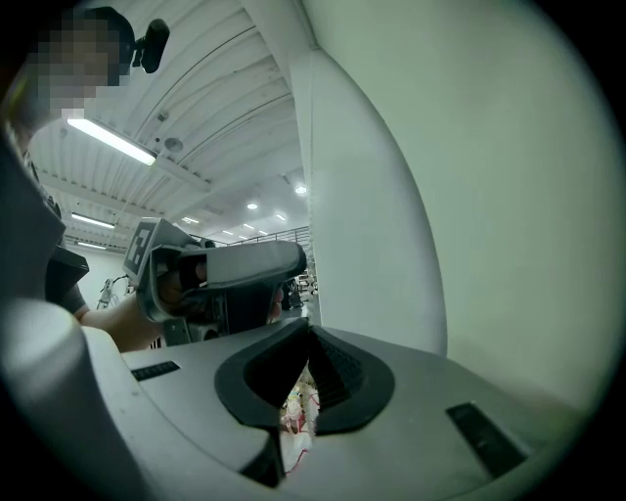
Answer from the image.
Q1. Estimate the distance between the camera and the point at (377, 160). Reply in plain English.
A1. Depth: 27.5 centimeters.

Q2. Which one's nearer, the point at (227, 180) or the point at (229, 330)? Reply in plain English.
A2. I'd say the point at (229, 330).

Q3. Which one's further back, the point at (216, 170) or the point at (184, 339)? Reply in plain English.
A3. I'd go with the point at (216, 170).

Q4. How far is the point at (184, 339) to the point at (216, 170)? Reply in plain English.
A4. Approximately 237.5 centimeters.

